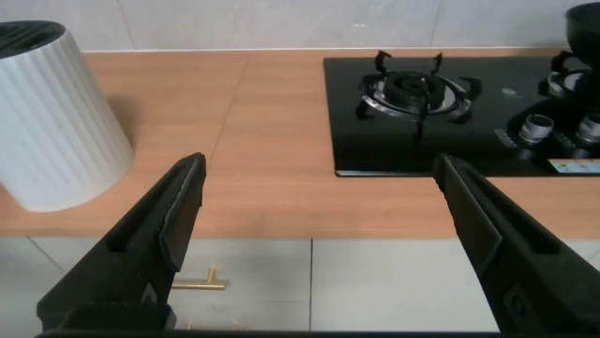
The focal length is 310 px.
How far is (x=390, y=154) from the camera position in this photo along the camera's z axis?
0.506 m

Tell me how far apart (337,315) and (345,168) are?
14.03 inches

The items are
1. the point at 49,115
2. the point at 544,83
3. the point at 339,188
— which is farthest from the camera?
the point at 544,83

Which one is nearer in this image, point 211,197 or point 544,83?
point 211,197

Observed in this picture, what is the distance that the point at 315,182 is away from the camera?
46.8 cm

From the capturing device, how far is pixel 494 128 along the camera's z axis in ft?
1.820

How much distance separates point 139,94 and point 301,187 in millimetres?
454

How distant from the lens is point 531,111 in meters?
0.593

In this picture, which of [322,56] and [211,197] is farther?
[322,56]

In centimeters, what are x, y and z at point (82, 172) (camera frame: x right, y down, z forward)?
(-28.9, 0.6, 40.7)

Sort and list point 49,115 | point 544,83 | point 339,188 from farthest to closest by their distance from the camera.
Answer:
point 544,83 > point 339,188 > point 49,115

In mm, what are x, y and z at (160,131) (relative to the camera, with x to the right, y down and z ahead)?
(-255, -67, 567)

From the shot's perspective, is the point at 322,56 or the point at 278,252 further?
the point at 322,56

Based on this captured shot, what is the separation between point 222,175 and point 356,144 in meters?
0.229

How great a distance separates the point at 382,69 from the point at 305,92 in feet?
0.596

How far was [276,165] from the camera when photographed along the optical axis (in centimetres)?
49.4

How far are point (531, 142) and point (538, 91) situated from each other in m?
0.202

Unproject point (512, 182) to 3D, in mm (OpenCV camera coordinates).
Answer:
(325, 22, 462)

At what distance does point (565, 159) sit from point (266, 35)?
70.6cm

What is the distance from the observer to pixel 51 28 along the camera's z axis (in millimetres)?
383

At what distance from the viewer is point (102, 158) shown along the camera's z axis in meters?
0.429

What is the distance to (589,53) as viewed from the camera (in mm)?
573

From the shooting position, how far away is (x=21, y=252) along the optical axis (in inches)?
17.39
